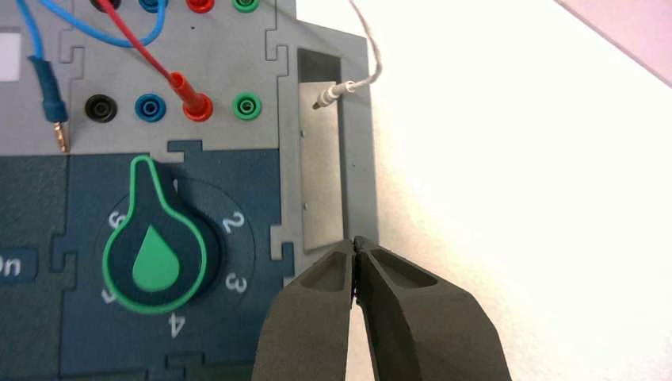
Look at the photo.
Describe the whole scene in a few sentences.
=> A grey and dark blue panel with coloured sockets lies on a pale surface, with red, blue and white-ended cables on or around it. A dark dial with a green outline and a green teardrop shape is surrounded by numbers. Dark gripper fingers reach in from the bottom of the view.
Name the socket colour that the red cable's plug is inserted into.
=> The red socket
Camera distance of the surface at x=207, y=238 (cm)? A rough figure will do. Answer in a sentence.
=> I'd estimate 14 cm.
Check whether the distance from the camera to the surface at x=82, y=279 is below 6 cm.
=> no
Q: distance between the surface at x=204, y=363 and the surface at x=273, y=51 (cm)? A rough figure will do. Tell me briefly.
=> Best guess: 15 cm.
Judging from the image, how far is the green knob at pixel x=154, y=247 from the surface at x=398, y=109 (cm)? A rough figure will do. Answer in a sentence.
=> I'd say 19 cm.
